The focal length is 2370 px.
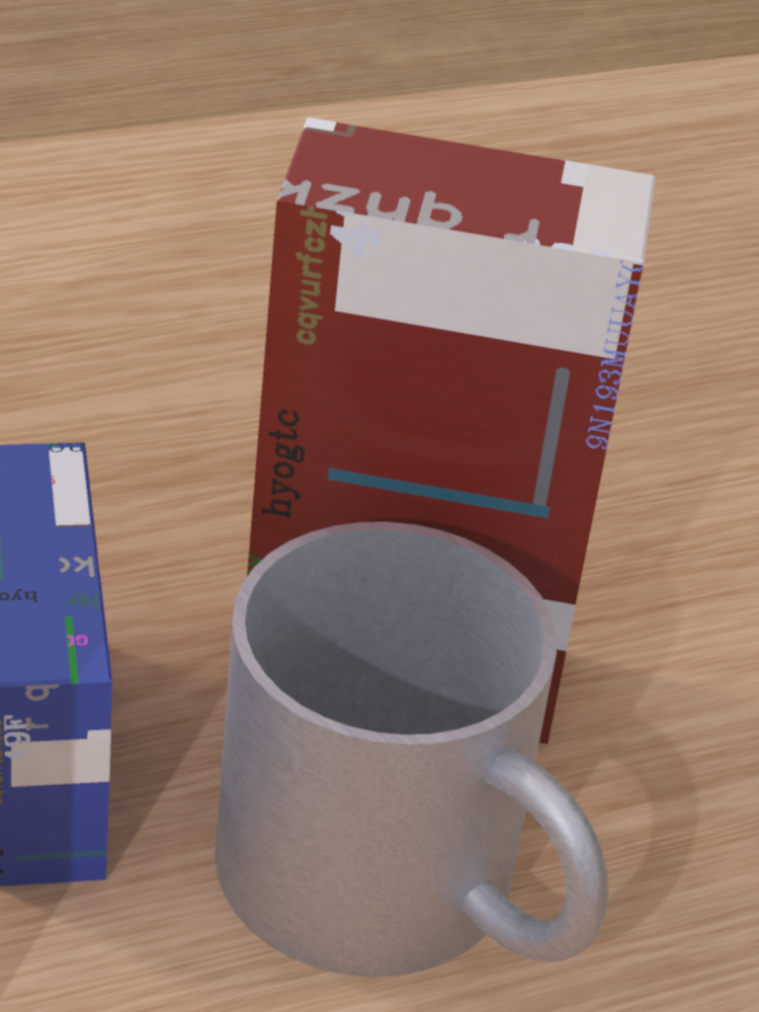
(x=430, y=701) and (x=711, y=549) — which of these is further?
(x=711, y=549)

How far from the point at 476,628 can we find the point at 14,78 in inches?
69.23

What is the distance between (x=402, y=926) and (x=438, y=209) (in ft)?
0.572

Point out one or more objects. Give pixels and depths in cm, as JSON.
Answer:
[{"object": "box", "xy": [447, 348], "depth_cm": 57.9}]

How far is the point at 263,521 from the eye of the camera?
62.3cm

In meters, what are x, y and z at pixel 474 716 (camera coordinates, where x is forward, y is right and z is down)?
(0.621, 0.025, 0.055)

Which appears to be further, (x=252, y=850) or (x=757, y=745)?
(x=757, y=745)

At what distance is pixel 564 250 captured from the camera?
55.6 centimetres

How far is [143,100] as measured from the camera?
7.404 feet

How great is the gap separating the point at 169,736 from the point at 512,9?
6.305 ft

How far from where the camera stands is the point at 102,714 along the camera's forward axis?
1.858 feet

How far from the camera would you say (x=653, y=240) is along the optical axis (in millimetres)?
862

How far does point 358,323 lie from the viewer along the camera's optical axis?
0.579 meters

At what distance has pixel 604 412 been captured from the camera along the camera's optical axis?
1.914 feet

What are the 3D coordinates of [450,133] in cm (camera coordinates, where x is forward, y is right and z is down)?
(90.6, 2.7, -14.2)

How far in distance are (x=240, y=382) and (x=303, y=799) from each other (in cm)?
24.4

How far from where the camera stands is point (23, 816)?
58.5cm
